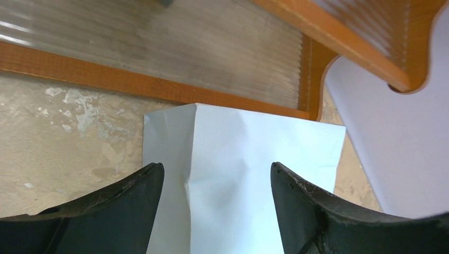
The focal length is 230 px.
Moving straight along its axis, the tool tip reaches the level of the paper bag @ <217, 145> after 0.019 m.
